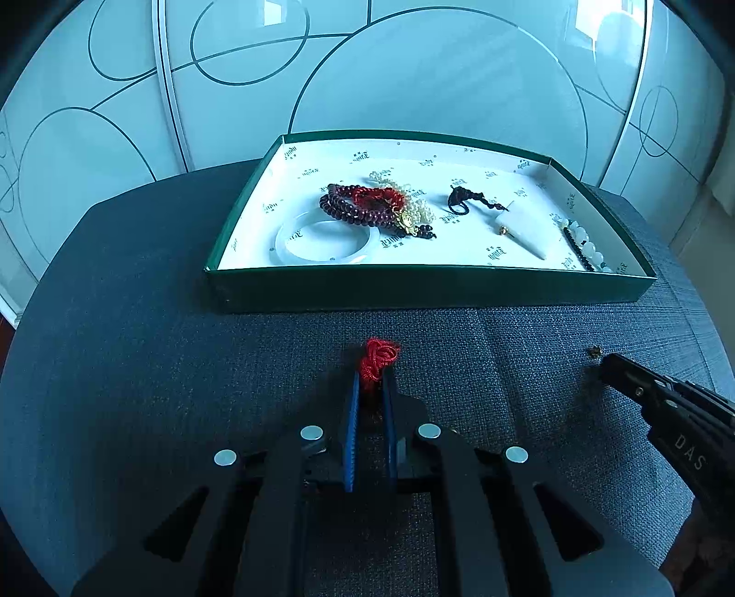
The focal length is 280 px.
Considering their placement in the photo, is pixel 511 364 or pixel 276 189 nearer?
pixel 511 364

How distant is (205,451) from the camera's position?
0.341 ft

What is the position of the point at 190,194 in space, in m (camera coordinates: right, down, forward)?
(-0.197, -0.123, 0.244)

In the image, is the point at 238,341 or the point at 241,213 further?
the point at 241,213

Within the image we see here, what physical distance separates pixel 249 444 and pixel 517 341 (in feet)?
0.500

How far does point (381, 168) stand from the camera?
265mm

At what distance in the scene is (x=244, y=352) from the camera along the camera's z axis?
0.138 m

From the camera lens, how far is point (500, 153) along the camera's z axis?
271 millimetres

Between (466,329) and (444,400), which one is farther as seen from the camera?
(466,329)

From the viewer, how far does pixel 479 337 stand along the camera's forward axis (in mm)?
148

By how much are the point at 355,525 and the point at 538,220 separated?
251 mm

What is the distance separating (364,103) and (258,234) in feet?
0.775

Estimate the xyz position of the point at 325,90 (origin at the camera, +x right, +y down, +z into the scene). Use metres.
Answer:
(-0.056, -0.266, 0.267)

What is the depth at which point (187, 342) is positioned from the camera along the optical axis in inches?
5.46

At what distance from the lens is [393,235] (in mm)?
196

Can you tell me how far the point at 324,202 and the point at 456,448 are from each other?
17.3 centimetres

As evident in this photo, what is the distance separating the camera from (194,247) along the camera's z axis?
0.189 meters

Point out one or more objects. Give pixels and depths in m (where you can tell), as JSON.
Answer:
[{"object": "bead bracelet", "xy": [584, 245]}, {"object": "red knotted cord charm", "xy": [378, 356]}, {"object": "white bangle", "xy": [326, 241]}, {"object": "green box", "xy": [426, 286], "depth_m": 0.141}, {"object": "white pendant", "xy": [528, 227], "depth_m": 0.200}]
